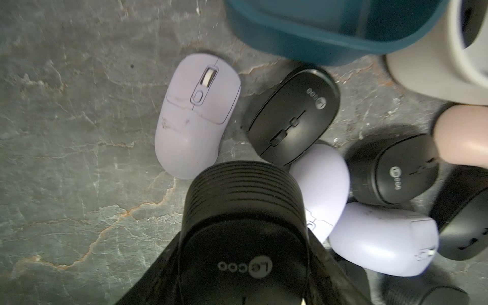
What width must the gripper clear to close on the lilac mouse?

Around 5.4 centimeters, I'd say.

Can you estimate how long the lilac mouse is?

close to 10.9 centimeters

